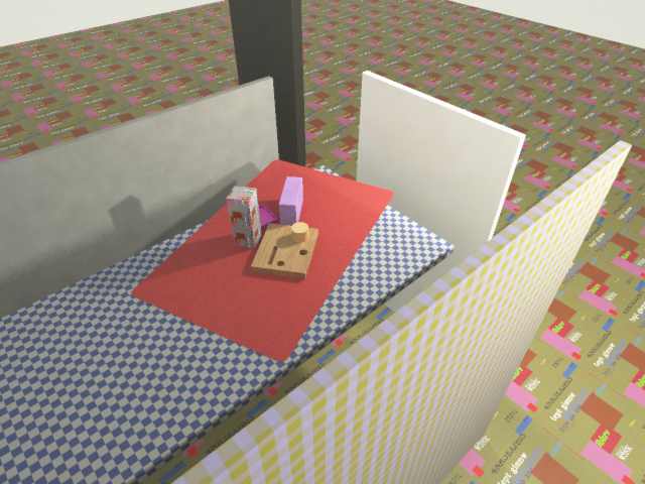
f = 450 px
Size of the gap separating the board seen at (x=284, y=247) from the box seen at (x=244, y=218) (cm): 1.2 cm
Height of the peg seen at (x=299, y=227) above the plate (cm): 3.1 cm
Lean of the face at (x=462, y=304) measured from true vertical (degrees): 0°
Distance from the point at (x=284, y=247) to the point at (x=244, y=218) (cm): 12.5 cm
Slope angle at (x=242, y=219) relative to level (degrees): 90°
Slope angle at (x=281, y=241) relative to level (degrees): 1°
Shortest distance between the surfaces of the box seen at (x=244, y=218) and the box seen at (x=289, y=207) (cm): 5.8 cm
